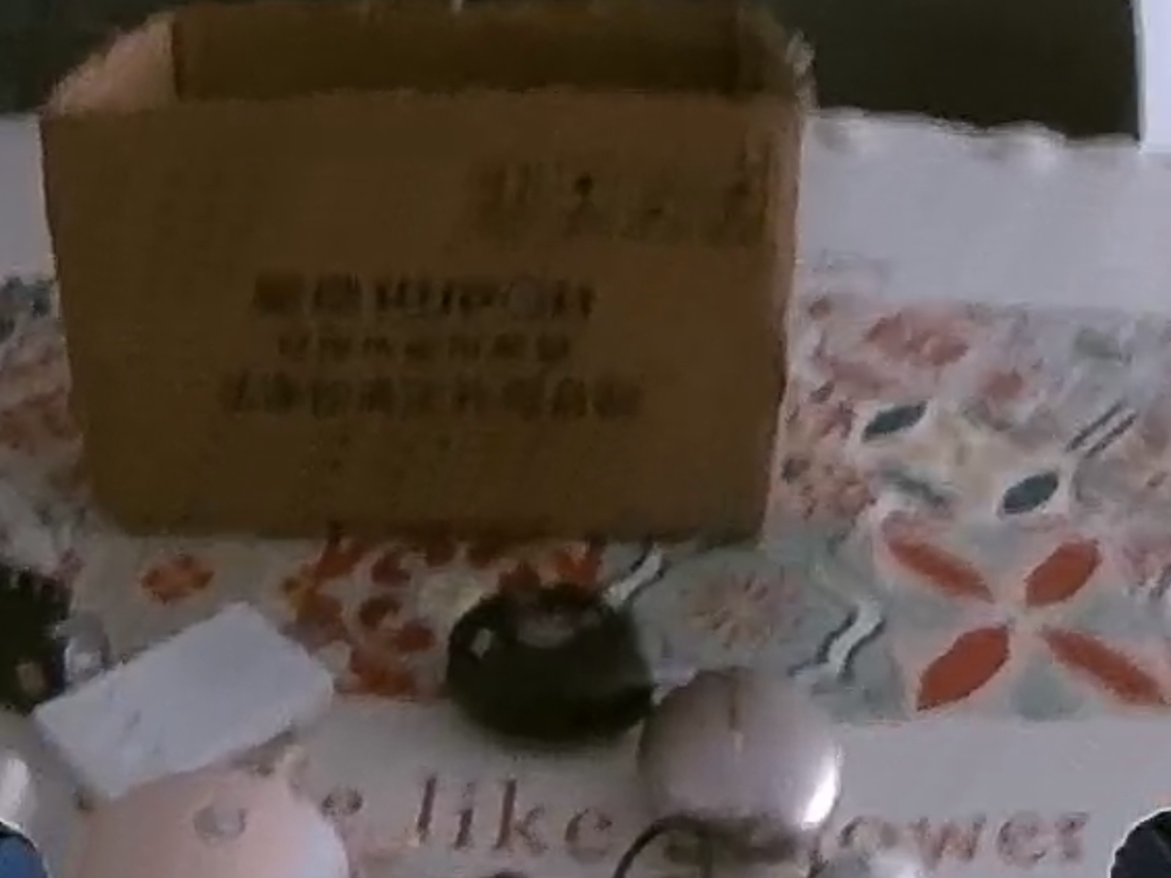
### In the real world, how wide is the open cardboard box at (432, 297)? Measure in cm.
About 22.7 cm.

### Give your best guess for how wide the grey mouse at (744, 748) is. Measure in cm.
About 5.1 cm.

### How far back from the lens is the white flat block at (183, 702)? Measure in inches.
About 13.3 in.

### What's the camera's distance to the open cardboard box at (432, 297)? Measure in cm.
About 37.7 cm.

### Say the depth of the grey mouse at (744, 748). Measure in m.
About 0.311 m.

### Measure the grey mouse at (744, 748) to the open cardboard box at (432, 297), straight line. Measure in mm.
About 160 mm.

